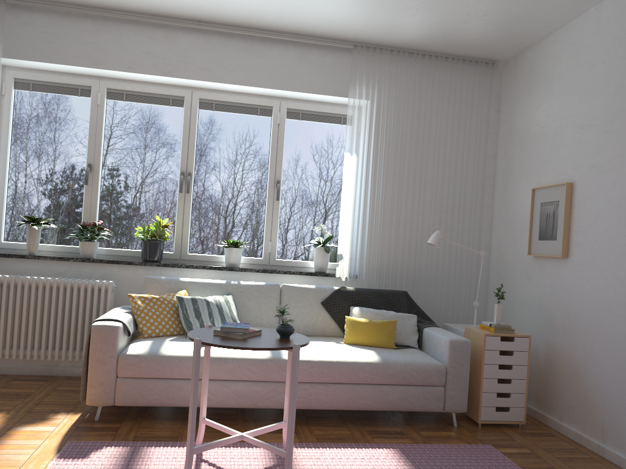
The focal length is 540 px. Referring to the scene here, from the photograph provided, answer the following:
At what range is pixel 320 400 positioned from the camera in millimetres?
3455

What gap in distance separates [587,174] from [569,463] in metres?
1.84

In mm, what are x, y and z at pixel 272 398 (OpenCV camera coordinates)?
(-252, 972, 3406)

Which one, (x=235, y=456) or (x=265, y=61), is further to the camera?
(x=265, y=61)

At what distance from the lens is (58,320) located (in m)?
4.06

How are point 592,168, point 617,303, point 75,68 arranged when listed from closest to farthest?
1. point 617,303
2. point 592,168
3. point 75,68

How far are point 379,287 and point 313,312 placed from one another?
2.38ft

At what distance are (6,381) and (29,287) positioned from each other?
71 centimetres

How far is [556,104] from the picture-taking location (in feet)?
13.2

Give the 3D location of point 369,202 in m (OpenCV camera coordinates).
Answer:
(0.48, -0.35, 4.63)

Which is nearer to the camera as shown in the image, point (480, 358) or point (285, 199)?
point (480, 358)

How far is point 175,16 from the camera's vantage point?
4313mm

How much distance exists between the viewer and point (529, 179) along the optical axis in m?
4.33

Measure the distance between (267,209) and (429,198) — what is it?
141cm

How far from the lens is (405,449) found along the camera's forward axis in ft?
10.3

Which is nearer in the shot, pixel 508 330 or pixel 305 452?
pixel 305 452

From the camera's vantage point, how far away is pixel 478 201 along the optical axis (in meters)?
4.77

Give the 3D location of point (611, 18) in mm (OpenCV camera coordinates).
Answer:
(1929, -1457, 3501)

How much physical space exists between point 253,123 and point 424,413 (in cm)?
278

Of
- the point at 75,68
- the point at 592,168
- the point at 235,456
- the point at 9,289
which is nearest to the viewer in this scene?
the point at 235,456

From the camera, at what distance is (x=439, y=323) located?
470 centimetres

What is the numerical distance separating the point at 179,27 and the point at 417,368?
10.7 ft

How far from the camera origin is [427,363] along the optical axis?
3.60 meters
